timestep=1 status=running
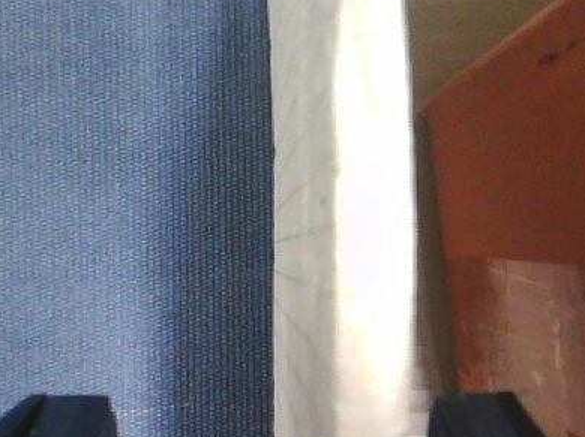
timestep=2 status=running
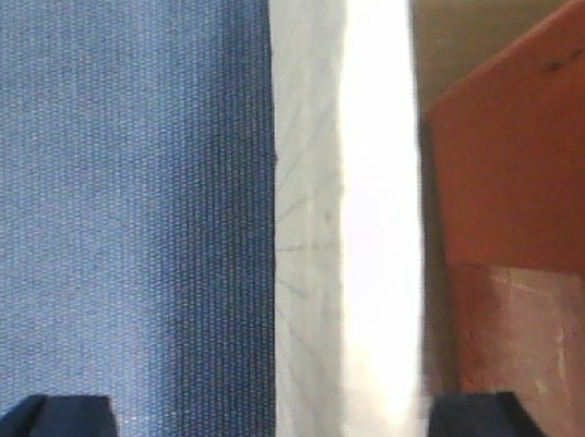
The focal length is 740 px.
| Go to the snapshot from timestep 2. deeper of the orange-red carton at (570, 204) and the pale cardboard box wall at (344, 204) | The orange-red carton. |
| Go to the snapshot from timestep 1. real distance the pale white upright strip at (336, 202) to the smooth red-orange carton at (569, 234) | 0.075 metres. |
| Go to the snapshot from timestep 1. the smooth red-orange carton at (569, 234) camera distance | 0.151 metres. |
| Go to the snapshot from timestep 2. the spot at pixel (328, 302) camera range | 0.095 metres. |
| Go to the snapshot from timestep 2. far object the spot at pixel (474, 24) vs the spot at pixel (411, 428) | The spot at pixel (474, 24). |
